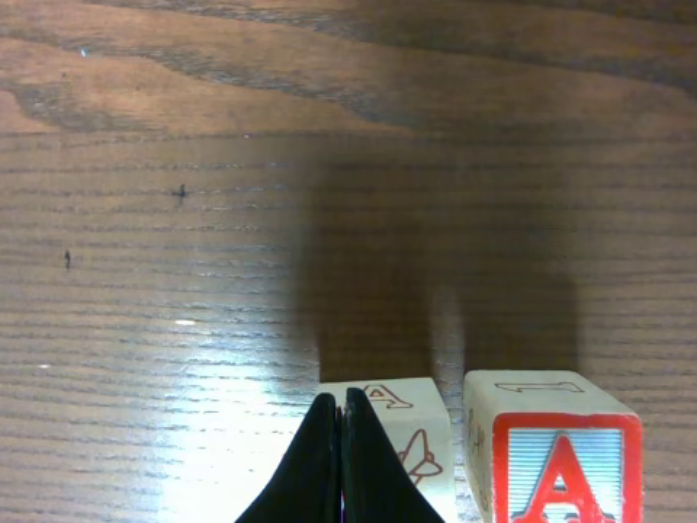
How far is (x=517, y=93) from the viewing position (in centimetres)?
12.3

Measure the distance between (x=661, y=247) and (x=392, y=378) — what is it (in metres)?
0.077

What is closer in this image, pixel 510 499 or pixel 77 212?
pixel 510 499

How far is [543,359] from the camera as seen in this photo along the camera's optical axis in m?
0.125

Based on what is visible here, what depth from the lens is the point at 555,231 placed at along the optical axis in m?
0.124

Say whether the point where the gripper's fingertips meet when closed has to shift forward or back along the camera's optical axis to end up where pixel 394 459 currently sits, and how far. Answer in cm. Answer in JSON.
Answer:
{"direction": "back", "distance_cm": 2.8}

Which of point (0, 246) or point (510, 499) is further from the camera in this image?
point (0, 246)

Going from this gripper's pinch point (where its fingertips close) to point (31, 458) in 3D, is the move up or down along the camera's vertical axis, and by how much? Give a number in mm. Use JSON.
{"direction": "down", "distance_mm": 23}

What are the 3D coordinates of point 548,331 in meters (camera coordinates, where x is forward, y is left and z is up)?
(0.125, -0.052, -0.018)

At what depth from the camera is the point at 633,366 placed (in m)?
0.124

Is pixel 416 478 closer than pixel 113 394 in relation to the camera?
Yes

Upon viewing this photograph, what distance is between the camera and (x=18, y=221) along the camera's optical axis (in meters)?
0.130

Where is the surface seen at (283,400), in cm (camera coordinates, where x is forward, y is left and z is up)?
(12.9, 1.8, -3.8)

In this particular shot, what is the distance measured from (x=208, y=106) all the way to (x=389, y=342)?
0.263 feet

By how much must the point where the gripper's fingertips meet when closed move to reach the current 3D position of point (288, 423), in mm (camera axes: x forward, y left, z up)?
(34, 13, -10)

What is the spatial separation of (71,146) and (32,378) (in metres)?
0.067

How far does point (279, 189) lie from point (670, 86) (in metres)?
0.103

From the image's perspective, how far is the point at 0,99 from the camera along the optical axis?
0.421 feet

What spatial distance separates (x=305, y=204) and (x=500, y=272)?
0.178ft

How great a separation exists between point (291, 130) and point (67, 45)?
0.221 ft

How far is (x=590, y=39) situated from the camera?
0.121 metres

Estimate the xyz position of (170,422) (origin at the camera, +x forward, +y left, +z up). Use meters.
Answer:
(0.131, 0.050, -0.045)

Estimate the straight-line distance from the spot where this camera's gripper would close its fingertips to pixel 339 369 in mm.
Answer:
33

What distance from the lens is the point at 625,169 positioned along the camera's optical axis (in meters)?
0.122

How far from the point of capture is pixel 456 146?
0.406ft
